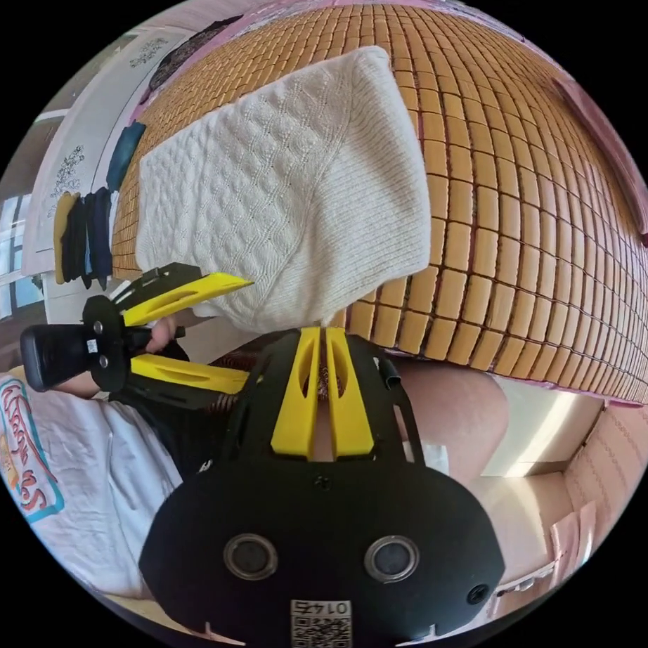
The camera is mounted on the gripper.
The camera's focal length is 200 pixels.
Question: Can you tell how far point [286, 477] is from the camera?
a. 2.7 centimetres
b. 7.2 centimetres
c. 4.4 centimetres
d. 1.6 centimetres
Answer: c

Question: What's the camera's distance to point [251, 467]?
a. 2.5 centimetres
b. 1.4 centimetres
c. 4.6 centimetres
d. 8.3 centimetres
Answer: c

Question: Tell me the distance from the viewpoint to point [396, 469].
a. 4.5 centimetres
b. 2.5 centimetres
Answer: a

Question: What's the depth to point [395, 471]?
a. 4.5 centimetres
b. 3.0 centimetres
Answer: a

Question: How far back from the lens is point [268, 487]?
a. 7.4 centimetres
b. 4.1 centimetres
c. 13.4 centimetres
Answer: b

